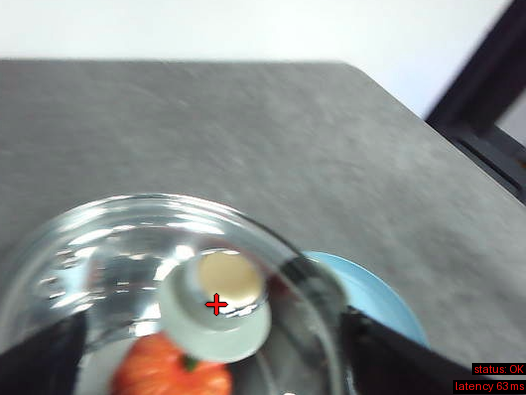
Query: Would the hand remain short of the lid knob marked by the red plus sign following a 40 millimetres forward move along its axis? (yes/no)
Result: yes
